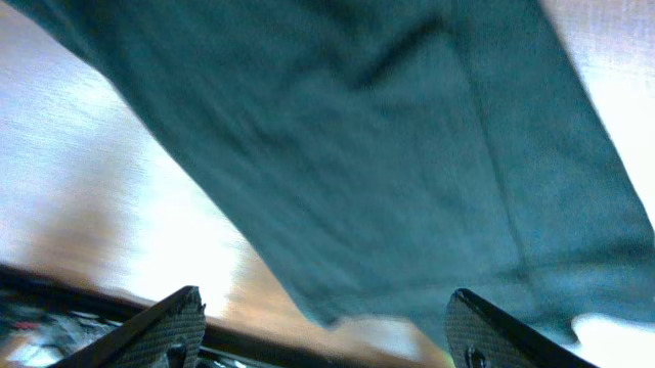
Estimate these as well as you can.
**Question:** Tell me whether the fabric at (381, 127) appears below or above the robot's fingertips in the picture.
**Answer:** In the picture, the fabric at (381, 127) is above the robot's fingertips.

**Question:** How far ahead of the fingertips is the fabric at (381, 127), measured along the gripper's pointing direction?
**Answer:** Still 3.4 in.

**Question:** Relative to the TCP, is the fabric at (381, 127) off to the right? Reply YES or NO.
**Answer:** YES

